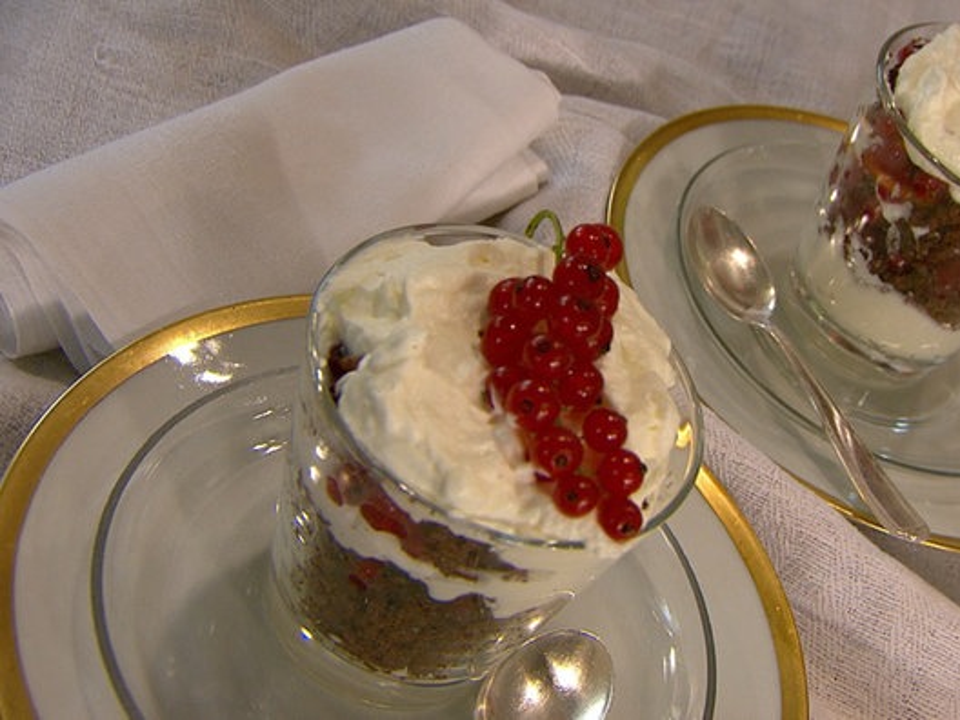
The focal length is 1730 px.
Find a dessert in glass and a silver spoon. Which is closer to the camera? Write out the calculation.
Dessert in glass: pixel (470, 451), depth ≈ 35.7 cm
Silver spoon: pixel (759, 308), depth ≈ 51.4 cm
Depths: 35.7 < 51.4
Closer: dessert in glass
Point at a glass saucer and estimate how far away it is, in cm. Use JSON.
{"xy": [888, 415], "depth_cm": 52.3}
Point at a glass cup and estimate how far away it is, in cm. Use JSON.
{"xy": [419, 546], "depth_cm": 36.1}
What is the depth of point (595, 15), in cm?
62.2
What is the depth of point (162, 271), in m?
0.45
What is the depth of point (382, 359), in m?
0.36
